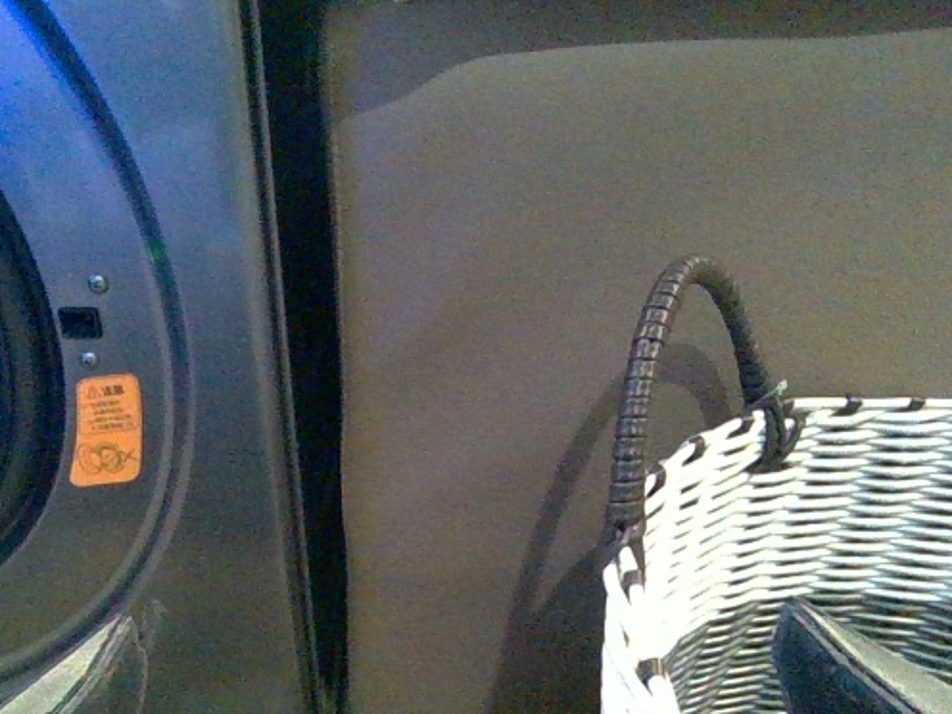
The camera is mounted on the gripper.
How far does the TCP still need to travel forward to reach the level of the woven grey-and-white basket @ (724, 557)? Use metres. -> 0.229 m.
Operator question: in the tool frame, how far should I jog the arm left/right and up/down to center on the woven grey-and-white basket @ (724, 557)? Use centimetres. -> Right by 16.5 cm; down by 16.7 cm.
